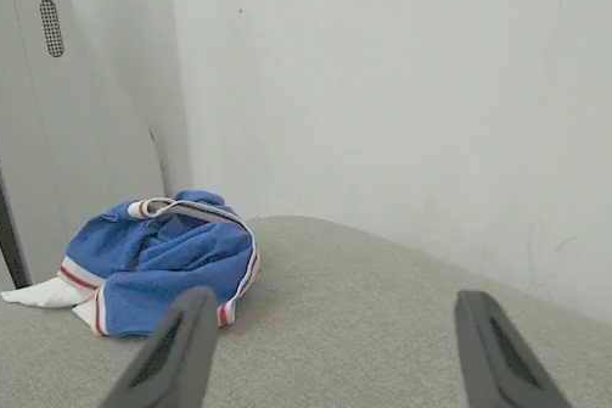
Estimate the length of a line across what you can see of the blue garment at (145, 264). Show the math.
Physical size ≈ 15.6 cm
Endpoints: (58, 274), (257, 252)
Apparent size = √((257 − 58)² + (274 − 252)²) = 200 px
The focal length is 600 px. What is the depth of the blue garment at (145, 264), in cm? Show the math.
Depth = focal length × physical size ÷ apparent size = 600 × 15.6 ÷ 200 = 46.8 cm
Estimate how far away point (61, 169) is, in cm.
100.1
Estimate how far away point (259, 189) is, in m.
1.023
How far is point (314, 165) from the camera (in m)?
0.900
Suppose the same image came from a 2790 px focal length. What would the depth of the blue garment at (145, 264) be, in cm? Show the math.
Depth = focal length × physical size ÷ apparent size = 2790 × 15.6 ÷ 200 = 217.6 cm
